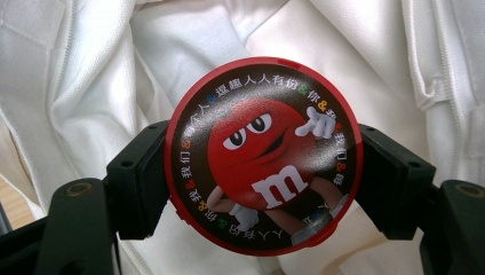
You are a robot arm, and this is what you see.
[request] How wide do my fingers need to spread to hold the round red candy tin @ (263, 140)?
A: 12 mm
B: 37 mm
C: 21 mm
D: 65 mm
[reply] D
